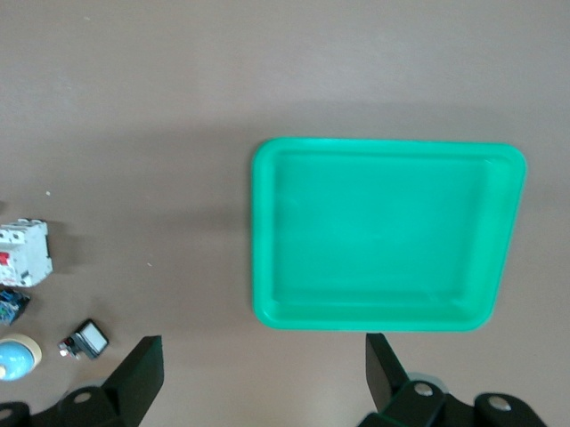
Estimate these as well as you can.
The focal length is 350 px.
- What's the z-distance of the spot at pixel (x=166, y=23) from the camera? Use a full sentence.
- The depth of the spot at pixel (x=166, y=23) is 0.389 metres.
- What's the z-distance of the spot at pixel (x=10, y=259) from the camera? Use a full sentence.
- The depth of the spot at pixel (x=10, y=259) is 0.405 metres.
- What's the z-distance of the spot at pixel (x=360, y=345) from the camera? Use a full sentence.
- The depth of the spot at pixel (x=360, y=345) is 0.521 metres.
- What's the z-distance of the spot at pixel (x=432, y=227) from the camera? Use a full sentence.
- The depth of the spot at pixel (x=432, y=227) is 0.466 metres.
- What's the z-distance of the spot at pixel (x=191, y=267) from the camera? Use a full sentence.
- The depth of the spot at pixel (x=191, y=267) is 0.481 metres.
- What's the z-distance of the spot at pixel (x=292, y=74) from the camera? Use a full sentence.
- The depth of the spot at pixel (x=292, y=74) is 0.407 metres.
